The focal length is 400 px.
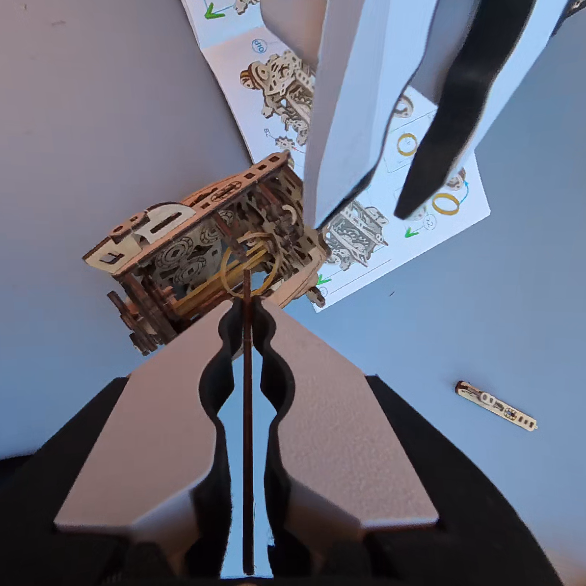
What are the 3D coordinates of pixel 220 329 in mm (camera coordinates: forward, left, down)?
(112, 22, 11)

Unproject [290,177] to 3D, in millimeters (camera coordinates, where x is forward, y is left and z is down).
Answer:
(167, 3, -46)

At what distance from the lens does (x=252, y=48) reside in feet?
0.72

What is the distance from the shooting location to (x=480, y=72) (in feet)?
0.44

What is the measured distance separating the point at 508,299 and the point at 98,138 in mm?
281

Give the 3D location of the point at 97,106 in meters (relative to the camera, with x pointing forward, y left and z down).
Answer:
(0.194, 0.097, -0.089)

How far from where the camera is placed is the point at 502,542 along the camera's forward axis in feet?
0.20

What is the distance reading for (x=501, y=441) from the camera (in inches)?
12.03

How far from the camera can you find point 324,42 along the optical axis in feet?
0.34

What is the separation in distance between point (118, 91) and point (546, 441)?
0.38 metres

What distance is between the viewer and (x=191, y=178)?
0.21 m

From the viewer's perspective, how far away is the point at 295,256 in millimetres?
172

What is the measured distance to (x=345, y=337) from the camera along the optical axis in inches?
9.91

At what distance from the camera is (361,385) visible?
0.09m
